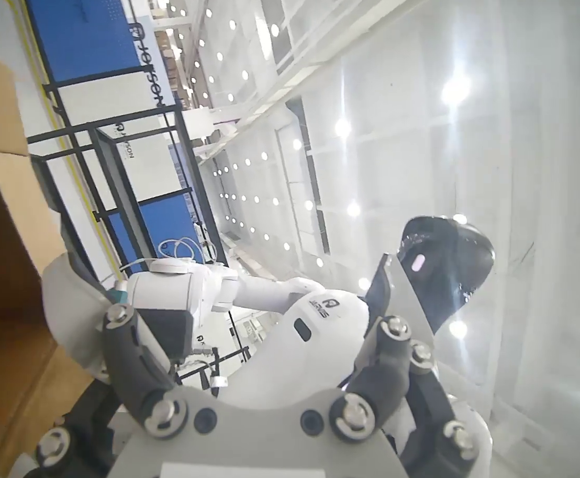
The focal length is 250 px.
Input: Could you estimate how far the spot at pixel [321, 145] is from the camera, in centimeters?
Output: 602.4cm
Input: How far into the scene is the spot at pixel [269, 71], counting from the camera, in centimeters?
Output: 571.0cm
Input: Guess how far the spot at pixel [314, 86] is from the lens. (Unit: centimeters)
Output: 570.6cm
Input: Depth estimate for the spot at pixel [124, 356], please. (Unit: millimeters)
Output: 66mm
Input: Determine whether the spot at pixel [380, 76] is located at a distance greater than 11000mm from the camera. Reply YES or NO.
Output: NO
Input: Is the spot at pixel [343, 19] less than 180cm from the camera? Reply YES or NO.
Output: NO
